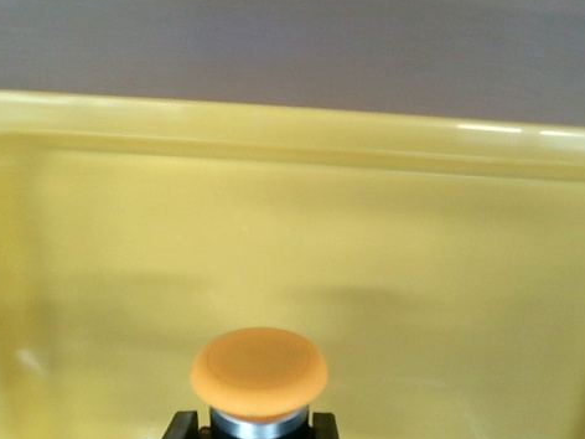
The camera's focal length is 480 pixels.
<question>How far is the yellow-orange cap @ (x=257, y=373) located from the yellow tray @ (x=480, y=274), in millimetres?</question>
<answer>131 millimetres</answer>
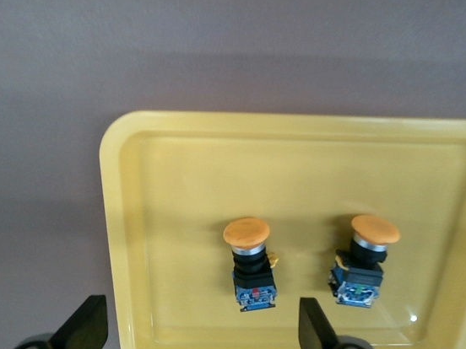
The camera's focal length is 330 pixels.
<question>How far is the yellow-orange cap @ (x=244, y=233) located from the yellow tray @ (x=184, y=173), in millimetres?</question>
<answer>72 millimetres</answer>
